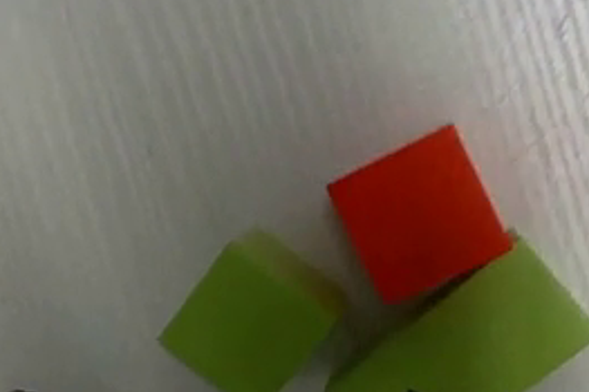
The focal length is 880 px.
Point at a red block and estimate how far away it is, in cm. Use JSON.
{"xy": [419, 213], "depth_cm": 15.5}
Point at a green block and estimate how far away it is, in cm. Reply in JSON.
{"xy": [509, 325], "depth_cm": 16.7}
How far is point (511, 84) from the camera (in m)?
0.170
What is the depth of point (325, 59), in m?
0.176
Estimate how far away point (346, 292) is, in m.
0.185
